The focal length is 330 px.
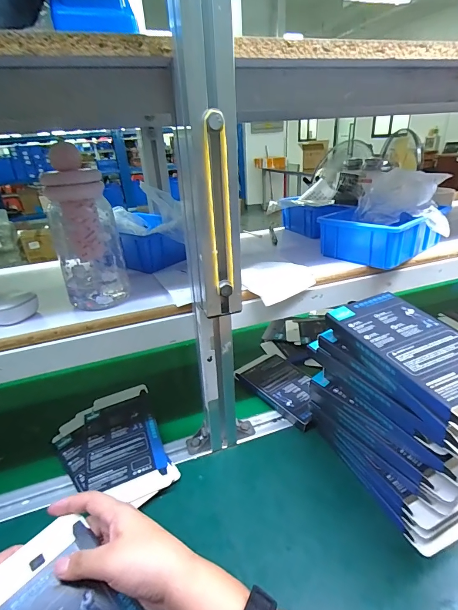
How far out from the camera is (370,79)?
0.40 metres

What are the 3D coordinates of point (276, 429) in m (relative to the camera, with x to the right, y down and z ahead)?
(0.077, 0.202, 0.537)

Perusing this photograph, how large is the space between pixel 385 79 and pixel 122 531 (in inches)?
22.28

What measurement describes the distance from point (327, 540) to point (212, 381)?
22.3 cm

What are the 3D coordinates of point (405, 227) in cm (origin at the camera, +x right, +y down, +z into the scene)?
(24.9, -10.9, 46.8)

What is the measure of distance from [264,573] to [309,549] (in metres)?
0.06

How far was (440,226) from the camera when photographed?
1.630 ft

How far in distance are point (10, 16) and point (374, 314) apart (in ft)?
1.42

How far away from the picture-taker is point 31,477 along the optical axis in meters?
0.49

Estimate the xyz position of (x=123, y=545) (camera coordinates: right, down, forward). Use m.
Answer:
(-0.089, 0.204, 0.281)

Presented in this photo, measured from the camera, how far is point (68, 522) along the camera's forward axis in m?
0.32

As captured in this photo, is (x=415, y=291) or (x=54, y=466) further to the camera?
(x=415, y=291)

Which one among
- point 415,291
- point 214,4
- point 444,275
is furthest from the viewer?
point 415,291

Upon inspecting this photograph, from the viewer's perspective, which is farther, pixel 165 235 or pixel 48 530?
pixel 165 235

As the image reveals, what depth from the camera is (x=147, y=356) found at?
711 millimetres

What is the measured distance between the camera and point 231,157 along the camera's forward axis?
0.29 meters

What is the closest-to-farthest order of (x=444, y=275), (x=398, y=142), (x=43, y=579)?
(x=43, y=579) < (x=444, y=275) < (x=398, y=142)

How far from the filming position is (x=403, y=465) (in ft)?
1.20

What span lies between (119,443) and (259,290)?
0.31 m

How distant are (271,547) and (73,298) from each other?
38.1cm

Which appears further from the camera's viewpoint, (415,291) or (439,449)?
(415,291)

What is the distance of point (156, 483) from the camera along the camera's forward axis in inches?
17.12

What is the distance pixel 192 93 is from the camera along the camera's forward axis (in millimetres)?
266
